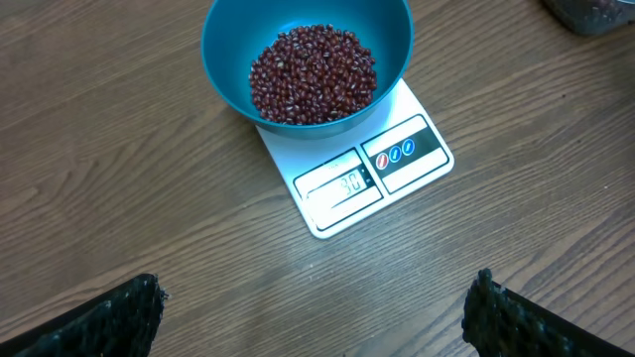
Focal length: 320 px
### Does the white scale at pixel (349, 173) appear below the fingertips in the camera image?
No.

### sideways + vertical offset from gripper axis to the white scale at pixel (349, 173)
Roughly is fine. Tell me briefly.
The gripper should go 0.03 metres right and 0.06 metres down.

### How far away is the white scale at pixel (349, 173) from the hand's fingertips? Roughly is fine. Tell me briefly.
Something like 0.21 metres.

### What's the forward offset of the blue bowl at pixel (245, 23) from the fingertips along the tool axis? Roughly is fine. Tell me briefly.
The blue bowl is 0.26 metres ahead.

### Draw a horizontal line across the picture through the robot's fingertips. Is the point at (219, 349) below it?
Yes.

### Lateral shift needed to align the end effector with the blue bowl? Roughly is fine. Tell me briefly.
Best guess: 0.07 metres left.

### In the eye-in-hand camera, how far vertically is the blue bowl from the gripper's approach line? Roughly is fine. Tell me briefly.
0.07 metres up in the wrist view.

